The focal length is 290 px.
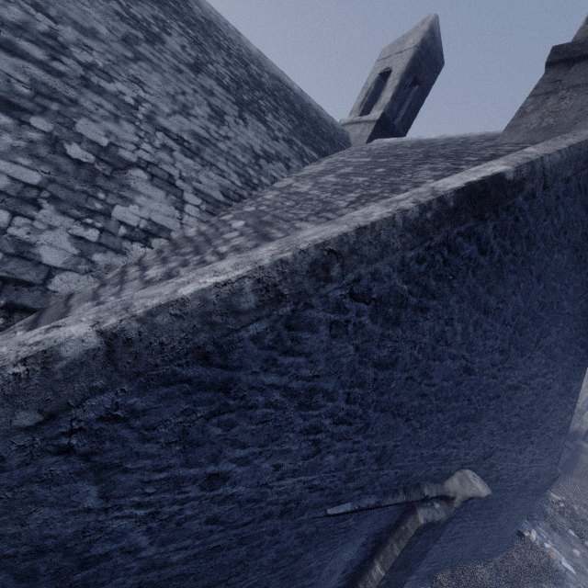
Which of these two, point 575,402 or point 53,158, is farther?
point 575,402

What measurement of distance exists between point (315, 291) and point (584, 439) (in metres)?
26.9

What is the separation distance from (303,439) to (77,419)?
178cm

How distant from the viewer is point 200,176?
424 centimetres

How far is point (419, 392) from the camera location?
3.47 m

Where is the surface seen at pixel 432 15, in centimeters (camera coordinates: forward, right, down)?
(864, 406, -820)

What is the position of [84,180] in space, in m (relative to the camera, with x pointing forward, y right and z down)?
(3.13, -2.23, -1.21)

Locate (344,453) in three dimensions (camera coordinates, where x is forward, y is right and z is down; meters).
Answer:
(3.14, 0.53, 1.70)

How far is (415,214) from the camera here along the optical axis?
2312mm

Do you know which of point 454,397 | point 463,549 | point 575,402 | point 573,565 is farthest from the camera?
point 573,565

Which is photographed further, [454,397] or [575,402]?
[575,402]

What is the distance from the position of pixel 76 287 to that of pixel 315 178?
3.80 meters

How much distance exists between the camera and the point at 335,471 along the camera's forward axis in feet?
10.5

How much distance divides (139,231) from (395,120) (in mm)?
8634

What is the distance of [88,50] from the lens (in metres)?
3.78

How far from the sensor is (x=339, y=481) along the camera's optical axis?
3.37 metres

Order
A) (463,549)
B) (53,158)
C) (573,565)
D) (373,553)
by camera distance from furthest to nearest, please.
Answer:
(573,565)
(463,549)
(373,553)
(53,158)

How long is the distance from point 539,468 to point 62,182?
1091cm

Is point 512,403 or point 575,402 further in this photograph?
point 575,402

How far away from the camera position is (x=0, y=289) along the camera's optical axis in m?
2.36

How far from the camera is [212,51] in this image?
5762mm

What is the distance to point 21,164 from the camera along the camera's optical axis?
2795 millimetres

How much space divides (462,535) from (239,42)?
1237cm
